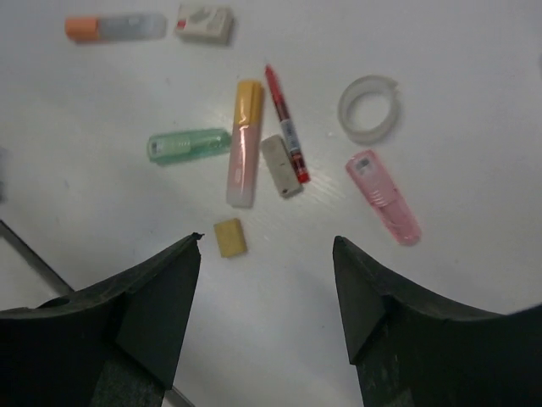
The yellow eraser at pixel [230, 237] width (cm)?
2.4 cm.
Need to know the nearer one: the red pen at pixel [286, 123] or the orange marker at pixel [116, 27].
The red pen.
Looking at this photo, what's the depth of the small grey eraser at pixel [280, 166] (cm)?
29.5 cm.
the depth at the white eraser at pixel [204, 23] (cm)?
31.9 cm.
